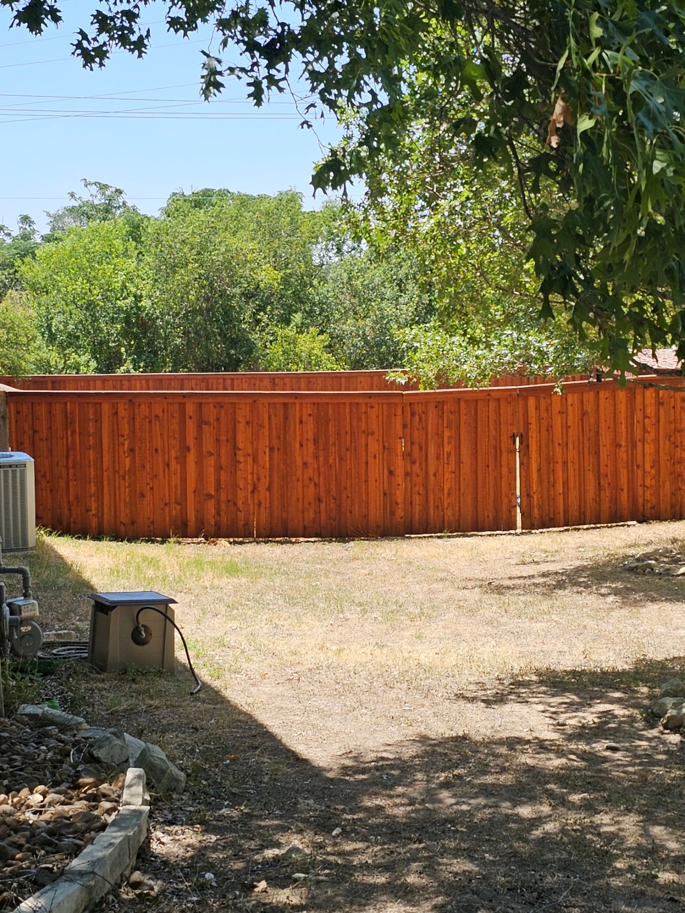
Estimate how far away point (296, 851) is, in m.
3.512
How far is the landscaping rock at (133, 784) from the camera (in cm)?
376.2
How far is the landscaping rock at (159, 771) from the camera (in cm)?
407.4
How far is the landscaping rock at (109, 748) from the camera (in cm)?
418.4
